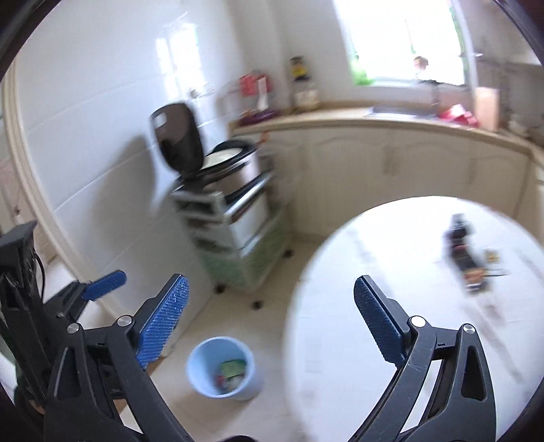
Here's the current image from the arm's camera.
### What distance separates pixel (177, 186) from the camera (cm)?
87.3

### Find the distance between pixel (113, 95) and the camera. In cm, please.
53.8

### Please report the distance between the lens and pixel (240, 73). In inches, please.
45.6

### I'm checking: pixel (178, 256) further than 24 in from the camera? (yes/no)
Yes.

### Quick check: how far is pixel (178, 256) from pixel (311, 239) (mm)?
851

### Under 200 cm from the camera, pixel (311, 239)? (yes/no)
Yes.

